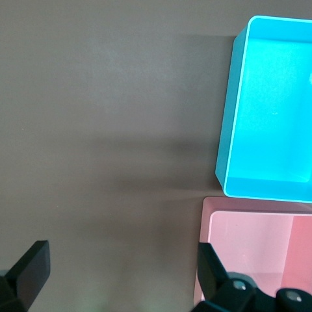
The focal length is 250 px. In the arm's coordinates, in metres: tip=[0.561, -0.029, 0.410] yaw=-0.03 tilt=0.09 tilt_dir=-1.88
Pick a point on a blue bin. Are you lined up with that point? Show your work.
Blue bin: at (229, 130)
Where the gripper would land: (140, 147)
Gap right in the picture ≈ 0.173 m
Gap up in the picture ≈ 0.044 m
Picture right, in the arm's axes = (cos(yaw), sin(yaw)) = (cos(-0.03), sin(-0.03)) = (1.000, -0.030)
Picture up, in the arm's axes = (-sin(yaw), cos(yaw)) = (0.030, 1.000)
Move = gap right × picture right + gap up × picture up = 0.173 × (1.000, -0.030) + 0.044 × (0.030, 1.000) = (0.174, 0.039) m
New position = tip + move = (0.561, -0.029) + (0.174, 0.039) = (0.735, 0.010) m
Length of the move = √(0.174² + 0.039²) = 0.178 m
Lined up (within 0.02 m)? 0.178 ≥ 0.02, so no
